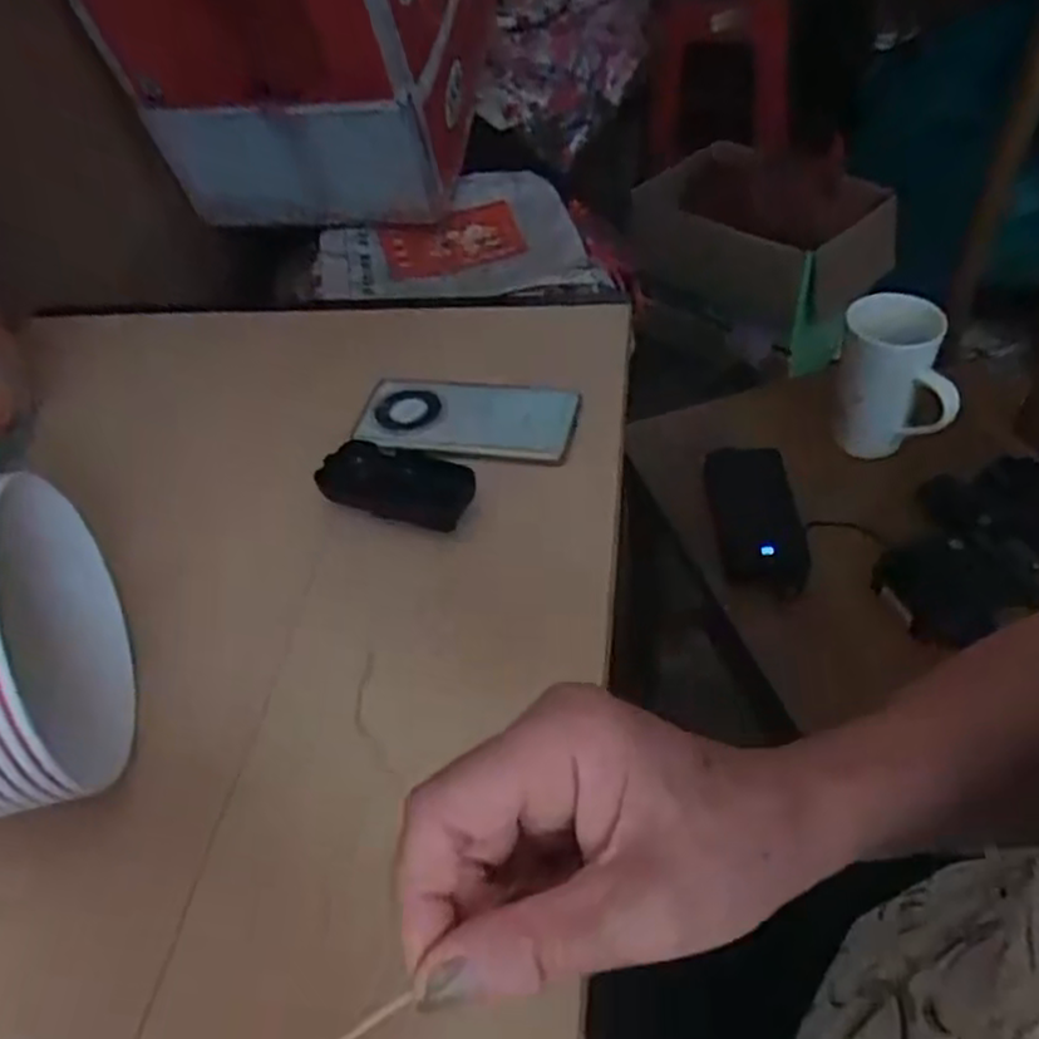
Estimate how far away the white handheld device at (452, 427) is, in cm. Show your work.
Endpoints: (363, 409), (574, 428)
Real size ≈ 16.0 cm
Apparent size = sqrt((574 - 363)^2 + (428 - 409)^2) = 212 px
Focal length ≈ 880 px
Distance from the camera = focal length * real size / apparent size = 880 * 16.0 / 212 = 66.4 cm
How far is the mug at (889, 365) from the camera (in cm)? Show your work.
Endpoints: (884, 292), (884, 458)
Real size ≈ 16.1 cm
Apparent size = 458 - 292 = 166 px
Distance from the camera = focal length * real size / apparent size = 880 * 16.1 / 166 = 85.3 cm
